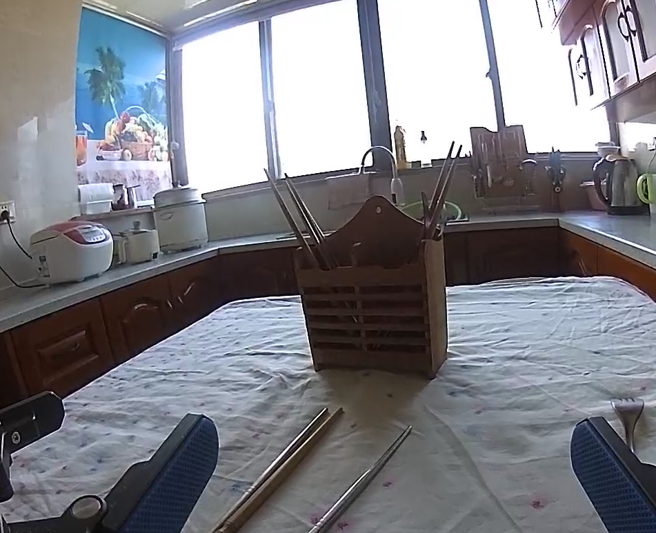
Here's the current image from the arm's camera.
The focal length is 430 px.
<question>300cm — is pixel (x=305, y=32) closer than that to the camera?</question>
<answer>yes</answer>
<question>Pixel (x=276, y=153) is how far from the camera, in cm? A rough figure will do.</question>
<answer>251</answer>
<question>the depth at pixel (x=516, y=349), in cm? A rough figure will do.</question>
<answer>44</answer>
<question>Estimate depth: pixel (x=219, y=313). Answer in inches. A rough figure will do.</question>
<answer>32</answer>
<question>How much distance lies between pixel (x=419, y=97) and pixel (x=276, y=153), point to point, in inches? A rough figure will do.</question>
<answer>36</answer>
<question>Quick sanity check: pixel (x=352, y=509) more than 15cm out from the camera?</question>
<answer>yes</answer>
